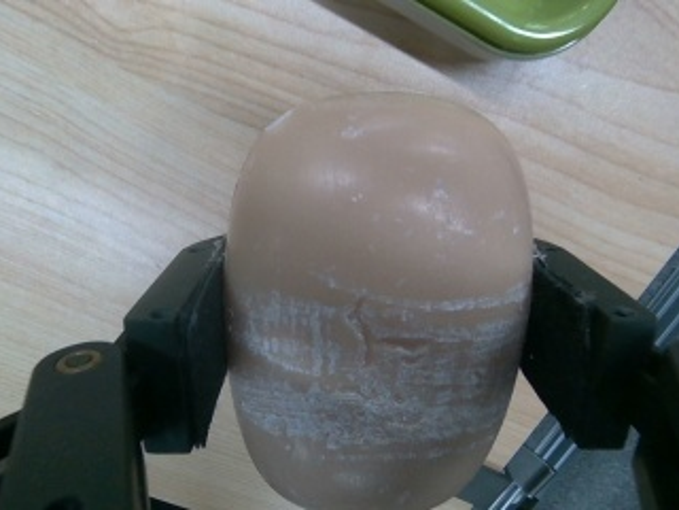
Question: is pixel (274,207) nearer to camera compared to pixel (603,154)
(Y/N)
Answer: Y

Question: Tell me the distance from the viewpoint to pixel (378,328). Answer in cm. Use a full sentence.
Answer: Judging by eye, pixel (378,328) is 7.3 cm from the camera.

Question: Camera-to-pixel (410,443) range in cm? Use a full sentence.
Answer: The camera's distance to pixel (410,443) comes out to 7.7 cm.

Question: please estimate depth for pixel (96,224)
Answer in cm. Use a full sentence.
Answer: Seen from the camera, pixel (96,224) lies at a depth of 16.4 cm.

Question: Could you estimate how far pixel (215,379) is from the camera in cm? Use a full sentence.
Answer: Pixel (215,379) appears at a camera distance of 8.0 cm.

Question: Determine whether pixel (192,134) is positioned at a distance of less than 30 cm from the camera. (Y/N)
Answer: Y

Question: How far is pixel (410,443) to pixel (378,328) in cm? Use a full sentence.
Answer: Pixel (410,443) and pixel (378,328) sit about 2.1 cm from each other.

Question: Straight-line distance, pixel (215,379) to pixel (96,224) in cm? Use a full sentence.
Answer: Taking depth into account, pixel (215,379) and pixel (96,224) are 11.1 cm apart.

